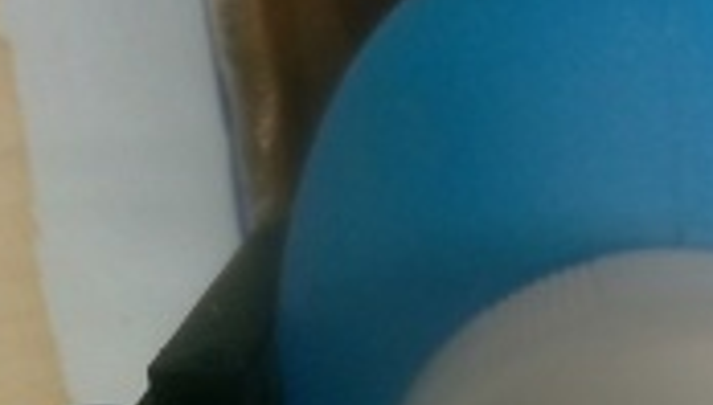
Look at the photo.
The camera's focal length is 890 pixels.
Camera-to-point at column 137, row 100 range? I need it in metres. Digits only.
0.301
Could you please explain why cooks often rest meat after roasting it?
Resting helps the meat hold on to its juices when it is sliced.
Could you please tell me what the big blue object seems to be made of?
It seems to be made of smooth plastic.
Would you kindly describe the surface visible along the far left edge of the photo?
It is a light tan surface that looks like wood.
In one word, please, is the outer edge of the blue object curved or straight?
Curved
